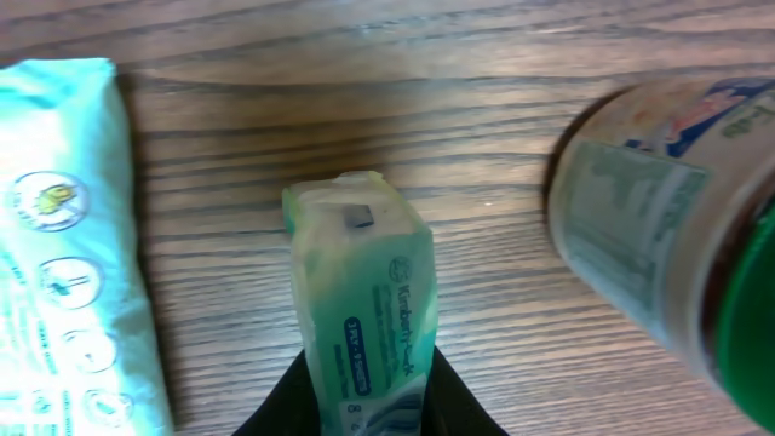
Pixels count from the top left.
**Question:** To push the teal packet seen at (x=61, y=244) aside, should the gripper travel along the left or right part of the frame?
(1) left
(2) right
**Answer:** (1)

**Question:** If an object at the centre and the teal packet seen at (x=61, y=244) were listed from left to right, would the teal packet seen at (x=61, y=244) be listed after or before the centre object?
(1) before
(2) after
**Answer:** (1)

